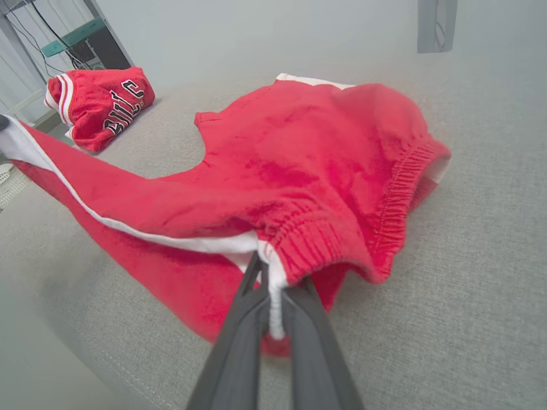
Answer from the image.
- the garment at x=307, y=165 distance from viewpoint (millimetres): 204
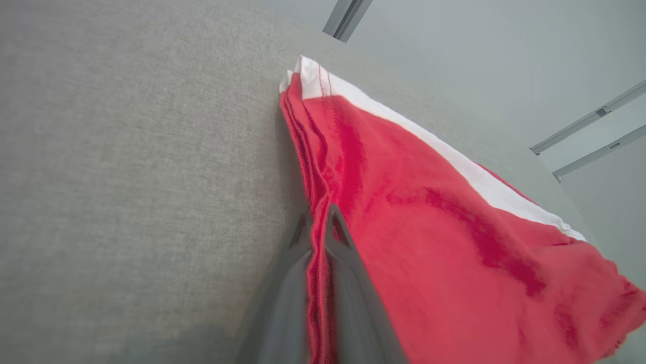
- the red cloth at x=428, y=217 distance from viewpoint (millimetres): 134
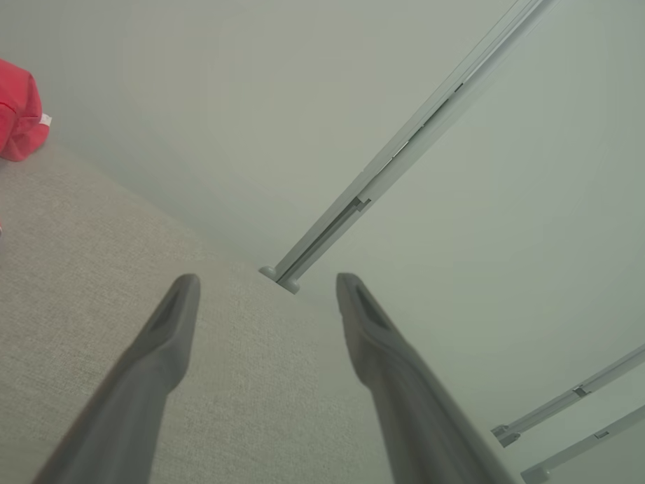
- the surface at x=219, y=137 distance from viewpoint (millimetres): 635
